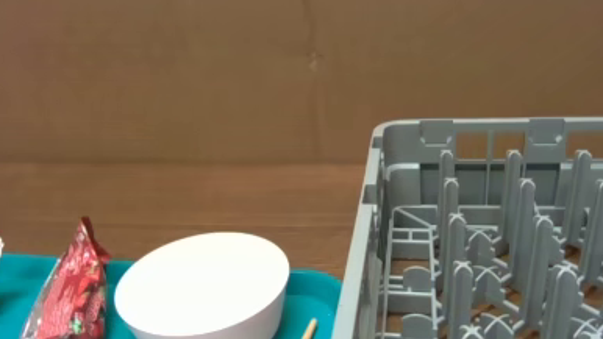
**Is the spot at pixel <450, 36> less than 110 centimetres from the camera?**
yes

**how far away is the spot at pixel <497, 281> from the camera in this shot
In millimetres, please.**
346

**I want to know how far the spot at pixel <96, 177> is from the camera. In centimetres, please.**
66.6

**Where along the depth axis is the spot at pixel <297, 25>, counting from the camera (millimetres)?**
576

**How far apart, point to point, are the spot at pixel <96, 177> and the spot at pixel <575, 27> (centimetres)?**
59.2

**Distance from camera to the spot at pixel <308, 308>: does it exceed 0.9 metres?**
no

